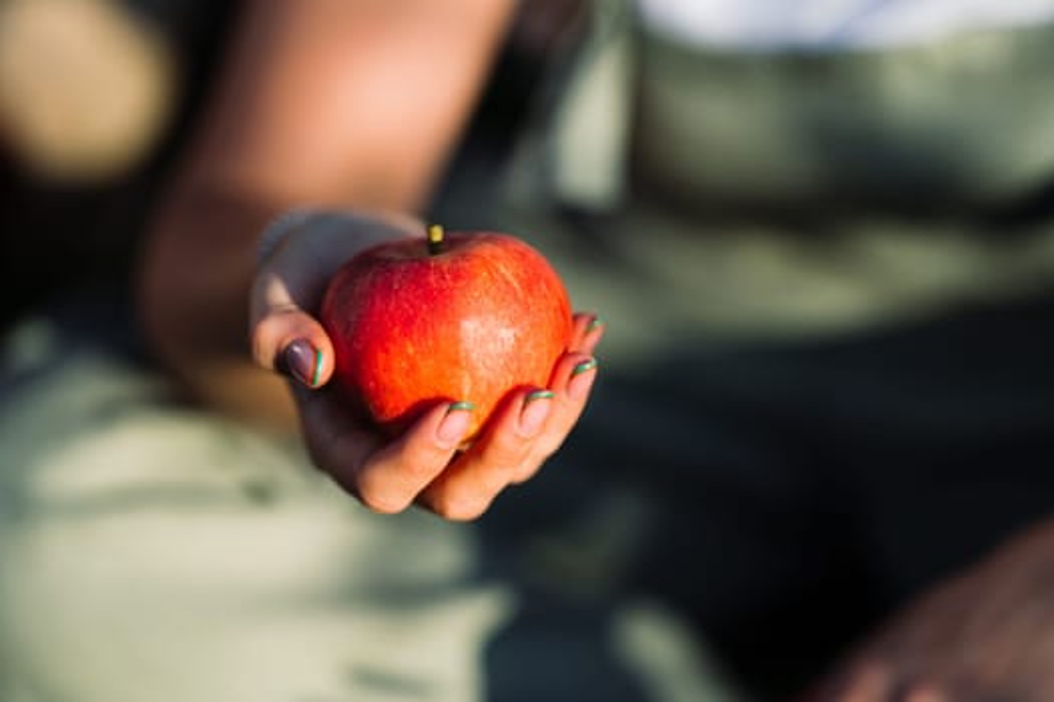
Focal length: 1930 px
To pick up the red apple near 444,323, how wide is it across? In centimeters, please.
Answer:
Probably around 7.0 centimeters.
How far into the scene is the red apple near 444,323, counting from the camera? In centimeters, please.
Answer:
About 56.5 centimeters from the camera.
